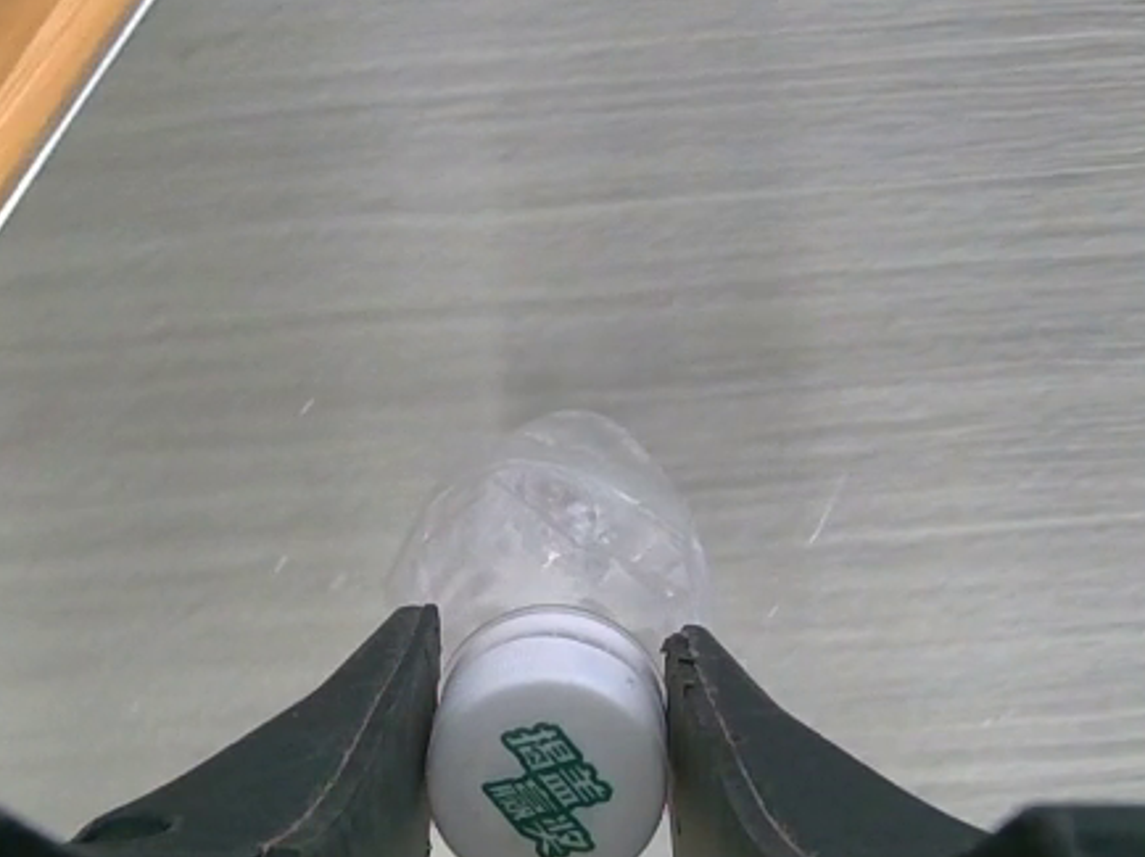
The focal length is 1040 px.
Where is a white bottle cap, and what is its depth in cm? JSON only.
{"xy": [547, 758], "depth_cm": 12.3}
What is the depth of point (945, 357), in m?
0.373
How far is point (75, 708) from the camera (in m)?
0.372
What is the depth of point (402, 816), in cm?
11.1
